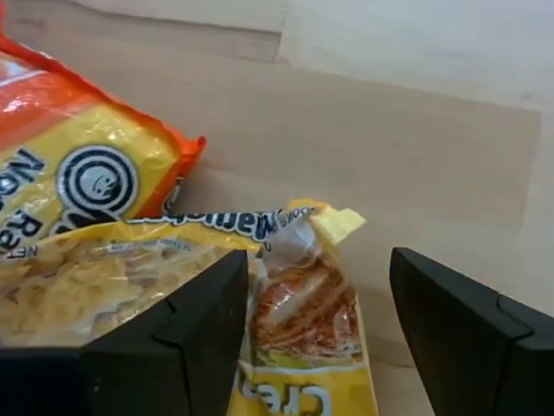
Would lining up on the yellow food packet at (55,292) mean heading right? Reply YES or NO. NO
